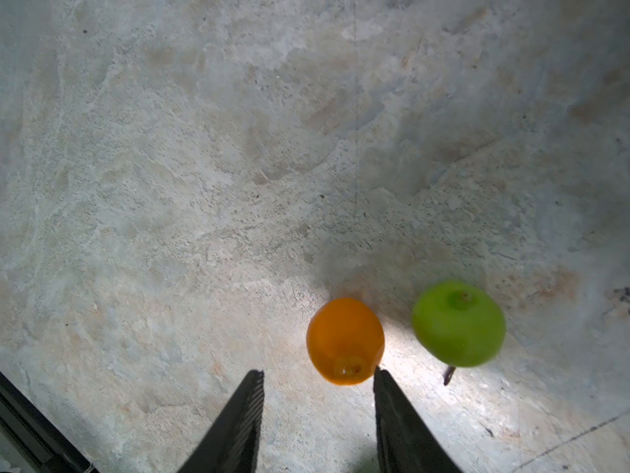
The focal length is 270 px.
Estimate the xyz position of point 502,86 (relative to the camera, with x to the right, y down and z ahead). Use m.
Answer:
(0.069, -0.052, 0.097)

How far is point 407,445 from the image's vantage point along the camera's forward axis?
0.206ft

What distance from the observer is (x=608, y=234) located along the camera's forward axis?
9.2 cm

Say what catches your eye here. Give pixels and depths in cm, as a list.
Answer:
- orange (345, 339): 10.2 cm

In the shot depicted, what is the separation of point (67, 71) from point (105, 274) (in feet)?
0.446

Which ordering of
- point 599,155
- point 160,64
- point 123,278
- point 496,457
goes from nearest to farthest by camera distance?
point 599,155
point 496,457
point 160,64
point 123,278

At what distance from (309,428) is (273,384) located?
2.9 centimetres

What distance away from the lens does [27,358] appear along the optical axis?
10.03 inches

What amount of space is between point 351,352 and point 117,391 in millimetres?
212

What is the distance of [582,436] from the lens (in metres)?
0.102

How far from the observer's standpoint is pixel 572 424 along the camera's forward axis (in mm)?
103

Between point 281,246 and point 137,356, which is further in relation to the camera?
point 137,356

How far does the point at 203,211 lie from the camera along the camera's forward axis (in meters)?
0.156

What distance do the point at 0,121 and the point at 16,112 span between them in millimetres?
26

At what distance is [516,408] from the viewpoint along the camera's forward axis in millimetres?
109

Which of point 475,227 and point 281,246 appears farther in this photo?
point 281,246

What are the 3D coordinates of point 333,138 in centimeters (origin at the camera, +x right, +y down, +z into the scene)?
(0.9, -4.3, 12.3)

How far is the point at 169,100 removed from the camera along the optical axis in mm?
155
